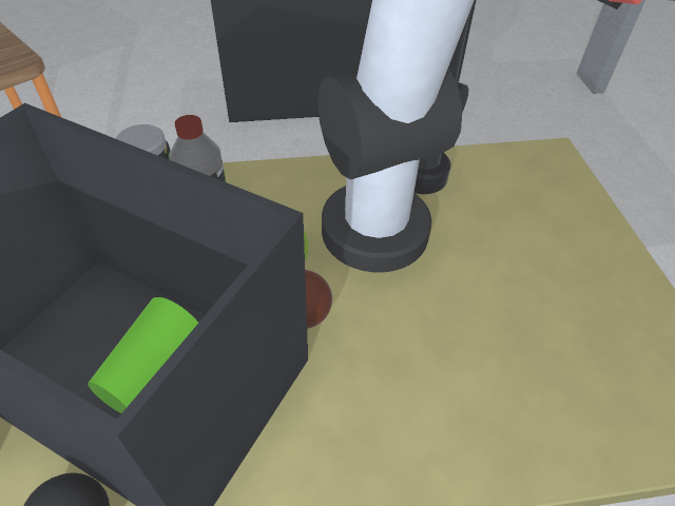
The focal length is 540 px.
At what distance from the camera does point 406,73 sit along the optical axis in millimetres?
465

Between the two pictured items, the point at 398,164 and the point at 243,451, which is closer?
the point at 243,451

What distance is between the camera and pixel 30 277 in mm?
572

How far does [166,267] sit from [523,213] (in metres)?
0.472

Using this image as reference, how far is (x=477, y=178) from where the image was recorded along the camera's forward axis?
2.561ft

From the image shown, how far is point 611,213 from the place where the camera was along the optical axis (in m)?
0.738

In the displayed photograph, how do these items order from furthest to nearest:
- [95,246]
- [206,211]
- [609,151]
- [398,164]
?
[609,151] > [95,246] > [398,164] > [206,211]

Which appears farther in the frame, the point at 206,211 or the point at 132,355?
the point at 132,355

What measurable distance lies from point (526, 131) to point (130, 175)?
167.6cm

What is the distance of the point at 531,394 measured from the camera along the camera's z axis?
55.5 centimetres

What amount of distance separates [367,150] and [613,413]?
0.363m

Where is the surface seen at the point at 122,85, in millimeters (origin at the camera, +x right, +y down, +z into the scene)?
(-806, -628, 2015)

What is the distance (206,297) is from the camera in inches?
22.70

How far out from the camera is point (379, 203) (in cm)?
60.8

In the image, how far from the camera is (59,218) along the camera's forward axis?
1.896 feet

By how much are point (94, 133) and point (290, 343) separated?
0.256 meters

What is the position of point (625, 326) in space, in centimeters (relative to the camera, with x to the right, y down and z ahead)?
(33.0, 8.4, 61.4)
